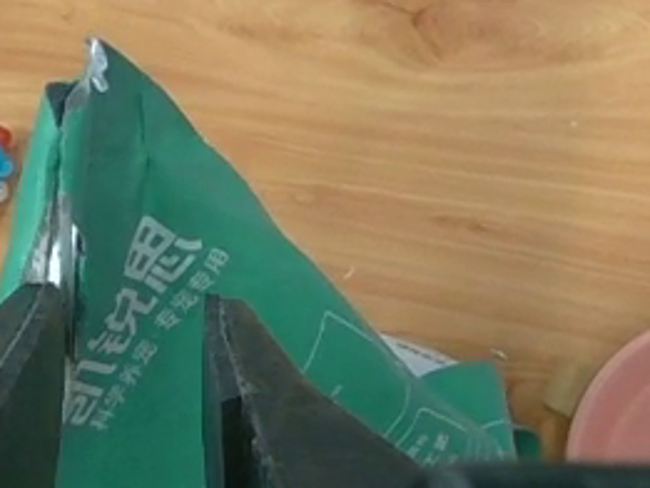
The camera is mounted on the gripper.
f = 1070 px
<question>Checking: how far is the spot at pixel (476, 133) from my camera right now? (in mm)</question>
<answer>531</answer>
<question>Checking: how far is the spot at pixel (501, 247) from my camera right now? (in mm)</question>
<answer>508</answer>
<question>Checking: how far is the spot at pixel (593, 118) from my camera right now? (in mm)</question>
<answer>515</answer>
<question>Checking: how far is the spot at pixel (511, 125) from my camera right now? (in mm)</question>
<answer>527</answer>
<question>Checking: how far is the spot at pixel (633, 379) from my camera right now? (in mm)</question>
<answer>435</answer>
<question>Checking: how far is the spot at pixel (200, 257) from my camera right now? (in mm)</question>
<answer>179</answer>
